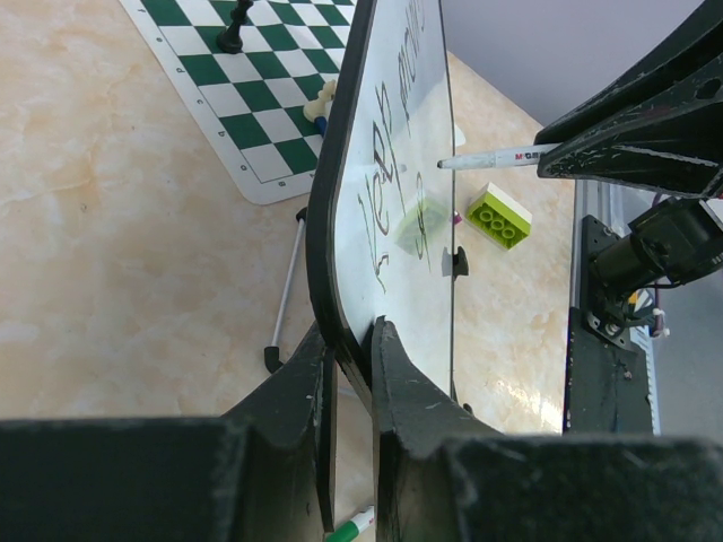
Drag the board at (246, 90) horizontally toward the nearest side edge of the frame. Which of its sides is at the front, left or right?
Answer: Left
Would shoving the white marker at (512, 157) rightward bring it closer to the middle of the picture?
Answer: No
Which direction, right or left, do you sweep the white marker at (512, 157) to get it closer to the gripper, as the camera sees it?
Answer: Left
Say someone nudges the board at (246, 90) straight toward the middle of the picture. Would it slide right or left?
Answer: Right
